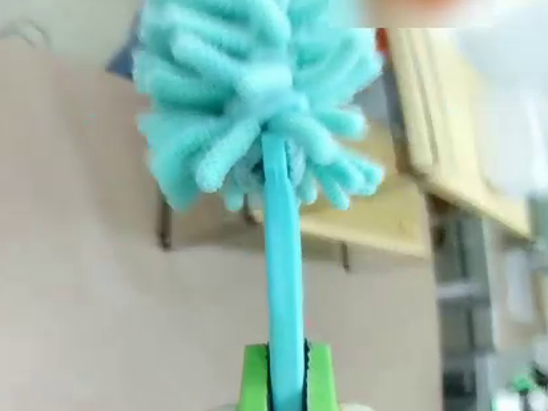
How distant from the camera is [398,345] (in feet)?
3.152

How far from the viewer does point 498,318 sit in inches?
70.60

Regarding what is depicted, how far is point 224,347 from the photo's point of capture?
62.4 cm

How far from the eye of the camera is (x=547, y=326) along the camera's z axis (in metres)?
2.267

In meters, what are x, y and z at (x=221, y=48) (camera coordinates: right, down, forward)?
(-0.014, -0.045, 0.131)

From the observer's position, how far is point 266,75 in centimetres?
12.9

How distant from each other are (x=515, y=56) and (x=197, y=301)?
254.3 centimetres

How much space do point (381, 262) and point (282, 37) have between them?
34.85 inches

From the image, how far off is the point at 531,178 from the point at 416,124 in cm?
21.2

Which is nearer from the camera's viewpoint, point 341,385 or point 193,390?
point 193,390

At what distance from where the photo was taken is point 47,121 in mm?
509

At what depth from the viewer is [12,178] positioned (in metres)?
0.463

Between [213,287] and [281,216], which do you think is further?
[213,287]

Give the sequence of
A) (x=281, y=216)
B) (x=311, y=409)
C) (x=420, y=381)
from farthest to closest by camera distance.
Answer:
(x=420, y=381)
(x=281, y=216)
(x=311, y=409)

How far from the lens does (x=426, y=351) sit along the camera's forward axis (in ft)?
3.445

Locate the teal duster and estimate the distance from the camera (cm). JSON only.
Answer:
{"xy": [250, 71], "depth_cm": 12.9}

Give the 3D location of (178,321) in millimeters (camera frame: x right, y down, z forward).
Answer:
(-118, 144, 582)

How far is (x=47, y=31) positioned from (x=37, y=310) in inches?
51.50
